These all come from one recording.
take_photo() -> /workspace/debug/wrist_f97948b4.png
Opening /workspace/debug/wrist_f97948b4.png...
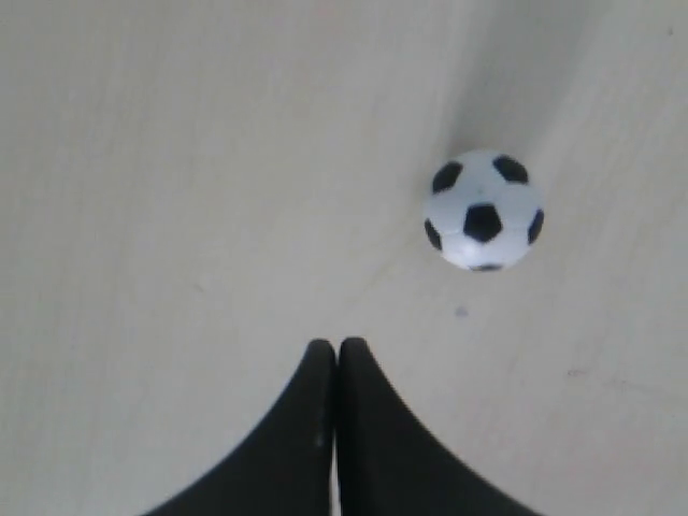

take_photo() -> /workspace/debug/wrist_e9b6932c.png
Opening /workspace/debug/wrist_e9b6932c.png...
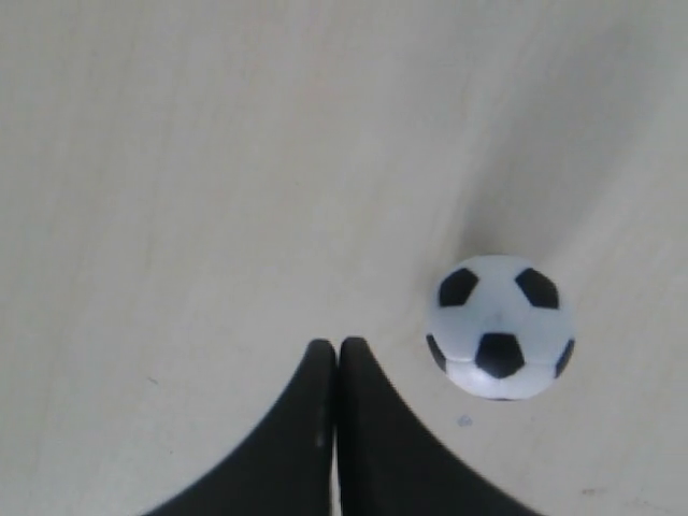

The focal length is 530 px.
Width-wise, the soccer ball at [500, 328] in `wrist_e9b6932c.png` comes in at 32 mm.
